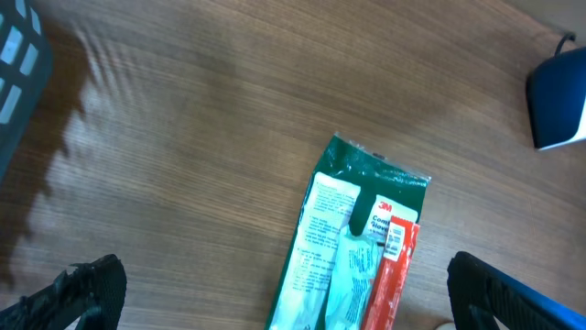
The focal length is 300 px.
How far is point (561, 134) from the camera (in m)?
0.368
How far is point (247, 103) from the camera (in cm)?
29.8
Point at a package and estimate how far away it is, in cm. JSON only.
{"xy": [357, 255], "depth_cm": 27.7}
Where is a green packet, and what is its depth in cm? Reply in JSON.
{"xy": [361, 187], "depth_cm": 31.5}
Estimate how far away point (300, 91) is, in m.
0.314
